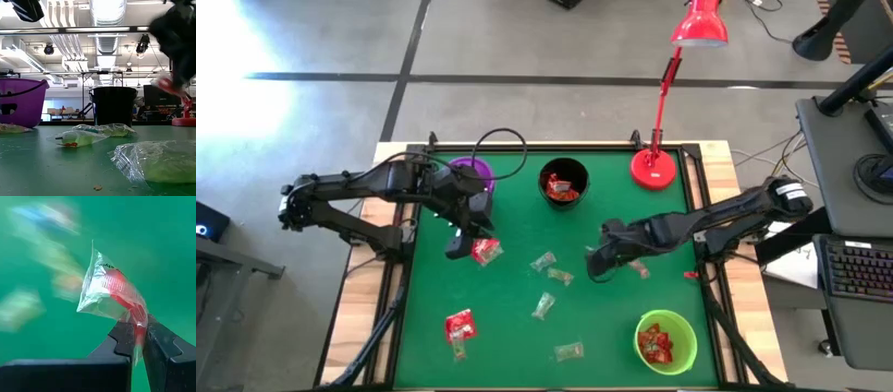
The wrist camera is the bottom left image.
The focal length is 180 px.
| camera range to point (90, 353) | 222 mm |
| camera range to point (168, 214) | 158 mm |
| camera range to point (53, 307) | 239 mm |
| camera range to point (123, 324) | 86 mm |
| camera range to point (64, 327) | 236 mm |
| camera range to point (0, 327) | 296 mm |
